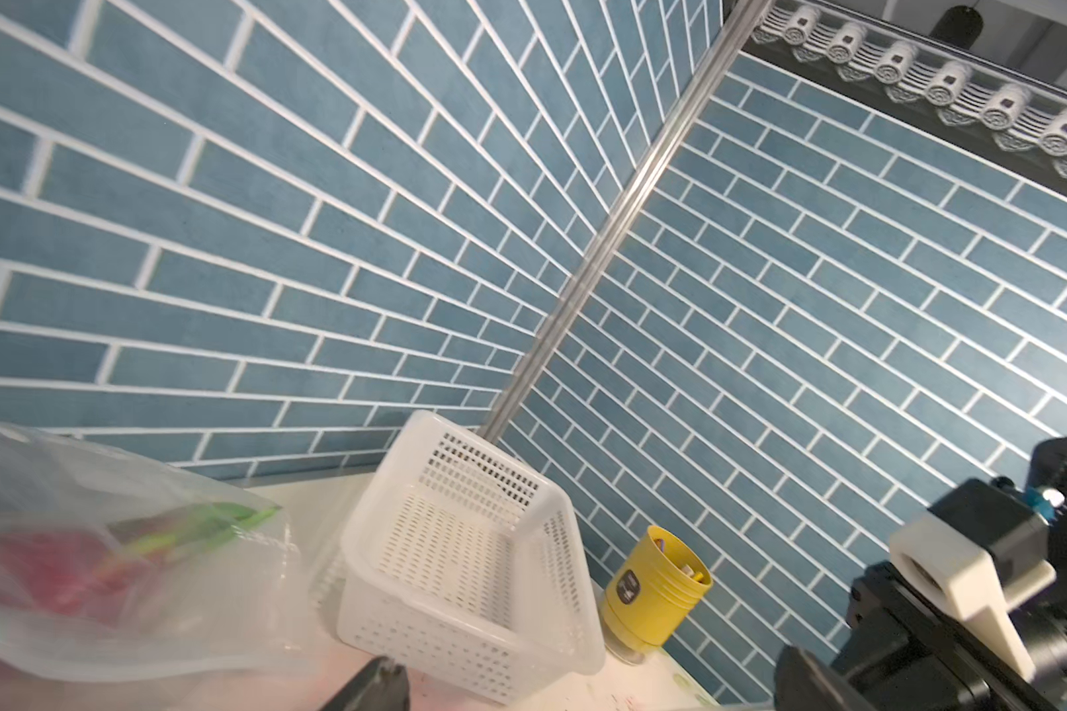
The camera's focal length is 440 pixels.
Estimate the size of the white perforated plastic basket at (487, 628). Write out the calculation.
True span ~ 26.4 cm
Edge pixels: (352, 514), (594, 607)
Span in the image = sqrt((594 - 352)**2 + (607 - 514)**2) = 259 px
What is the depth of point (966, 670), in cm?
21.6
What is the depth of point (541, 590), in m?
0.564
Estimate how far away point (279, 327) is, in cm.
43.2
